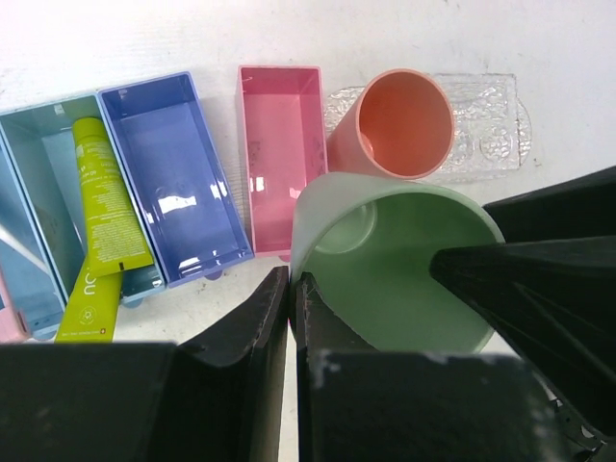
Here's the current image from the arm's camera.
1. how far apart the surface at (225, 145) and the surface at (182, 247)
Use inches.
4.5in
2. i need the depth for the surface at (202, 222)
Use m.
0.385m
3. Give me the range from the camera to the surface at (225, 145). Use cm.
39.2cm
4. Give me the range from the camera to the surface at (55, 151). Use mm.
349mm
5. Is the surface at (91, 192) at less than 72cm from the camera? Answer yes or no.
yes
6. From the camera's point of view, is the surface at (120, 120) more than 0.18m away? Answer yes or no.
yes
